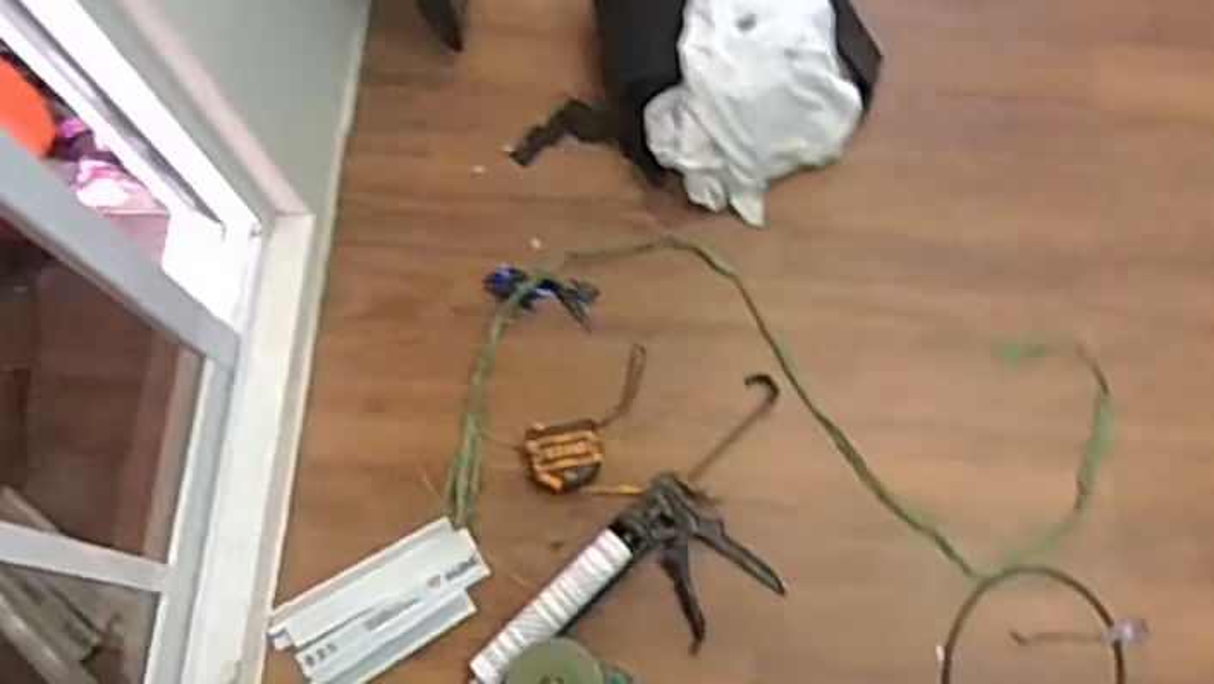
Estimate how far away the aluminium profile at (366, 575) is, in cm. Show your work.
Endpoints: (267, 633), (476, 544)
Actual size ≈ 26.2 cm
Size in the image = √((476 − 267)² + (633 − 544)²) = 227 px
Focal length ≈ 1100 px
Depth = focal length × actual size / size in the image = 1100 × 26.2 / 227 = 127.0 cm
